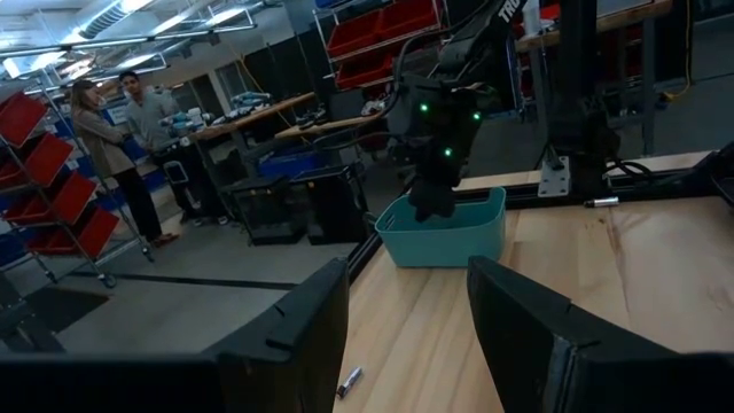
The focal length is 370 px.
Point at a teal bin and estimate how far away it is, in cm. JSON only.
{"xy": [437, 242], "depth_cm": 56.2}
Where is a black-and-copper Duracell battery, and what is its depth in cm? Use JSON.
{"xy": [356, 374], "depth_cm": 43.9}
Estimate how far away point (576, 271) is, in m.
0.496
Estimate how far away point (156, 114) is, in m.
3.601
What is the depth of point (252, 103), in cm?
387.0
